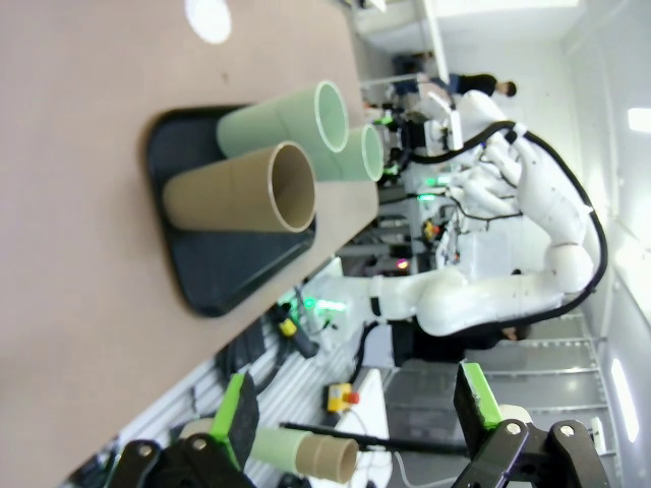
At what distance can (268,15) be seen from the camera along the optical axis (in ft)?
1.87

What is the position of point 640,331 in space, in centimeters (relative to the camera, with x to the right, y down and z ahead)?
(306.8, 80.4, 259.7)

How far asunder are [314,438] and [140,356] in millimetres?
391

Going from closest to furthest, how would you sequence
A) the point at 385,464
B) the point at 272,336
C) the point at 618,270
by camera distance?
the point at 272,336 < the point at 385,464 < the point at 618,270

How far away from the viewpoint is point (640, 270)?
2719mm

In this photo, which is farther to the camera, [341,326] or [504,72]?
[504,72]

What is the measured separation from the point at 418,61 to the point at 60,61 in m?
4.81

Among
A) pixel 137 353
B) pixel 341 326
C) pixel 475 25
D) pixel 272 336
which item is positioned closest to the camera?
pixel 137 353

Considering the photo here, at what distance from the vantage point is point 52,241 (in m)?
0.27

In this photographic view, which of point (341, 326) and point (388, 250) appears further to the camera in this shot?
point (388, 250)

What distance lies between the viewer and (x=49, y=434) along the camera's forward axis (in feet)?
0.80

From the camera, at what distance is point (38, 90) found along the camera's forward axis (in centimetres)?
24.4

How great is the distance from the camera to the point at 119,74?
1.072 feet

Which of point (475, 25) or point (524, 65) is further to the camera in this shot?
point (524, 65)

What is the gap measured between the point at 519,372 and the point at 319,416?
3.58 m

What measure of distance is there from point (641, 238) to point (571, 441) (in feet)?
13.53

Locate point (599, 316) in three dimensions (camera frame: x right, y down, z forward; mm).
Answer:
(3493, 857, 3756)

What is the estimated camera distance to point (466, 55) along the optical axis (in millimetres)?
4381

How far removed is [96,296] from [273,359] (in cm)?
56.4

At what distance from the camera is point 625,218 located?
314.1 centimetres

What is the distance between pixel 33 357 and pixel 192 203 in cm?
22.2

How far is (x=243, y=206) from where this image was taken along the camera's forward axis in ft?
1.08

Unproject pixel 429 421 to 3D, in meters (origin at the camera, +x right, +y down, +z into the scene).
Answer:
(1.081, 1.777, 3.454)
